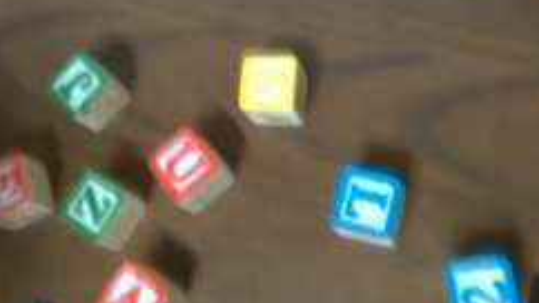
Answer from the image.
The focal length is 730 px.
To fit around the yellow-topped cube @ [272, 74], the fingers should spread 3.5 cm.
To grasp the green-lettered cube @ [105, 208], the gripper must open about 4.0 cm.
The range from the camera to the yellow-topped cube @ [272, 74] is 38.7 cm.
